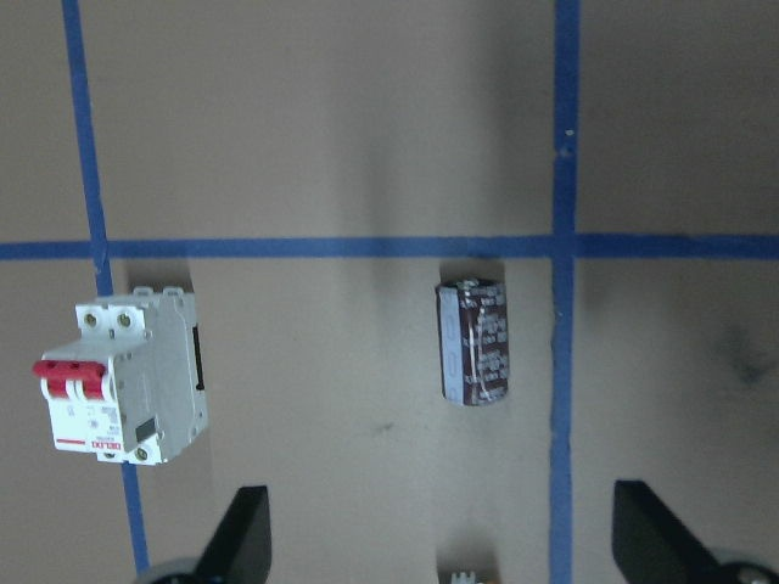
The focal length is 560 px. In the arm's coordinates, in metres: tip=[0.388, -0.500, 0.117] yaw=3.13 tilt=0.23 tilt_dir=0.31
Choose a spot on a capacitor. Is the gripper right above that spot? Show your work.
Capacitor: pixel (472, 342)
Where the gripper would land: (465, 390)
Error right in the picture ≈ 0.004 m
Error up in the picture ≈ 0.022 m
Picture right, in the arm's axes = (cos(yaw), sin(yaw)) = (cos(3.13), sin(3.13)) = (-1.000, 0.012)
Picture up, in the arm's axes = (-sin(yaw), cos(yaw)) = (-0.012, -1.000)
Move = error right × picture right + error up × picture up = 0.004 × (-1.000, 0.012) + 0.022 × (-0.012, -1.000) = (-0.004, -0.022) m
Goal = tip + move = (0.388, -0.500) + (-0.004, -0.022) = (0.384, -0.522) m
Distance to move = √((-0.004)² + (-0.022)²) = 0.022 m
Lined up (within 0.02 m)? 0.022 ≥ 0.02, so no
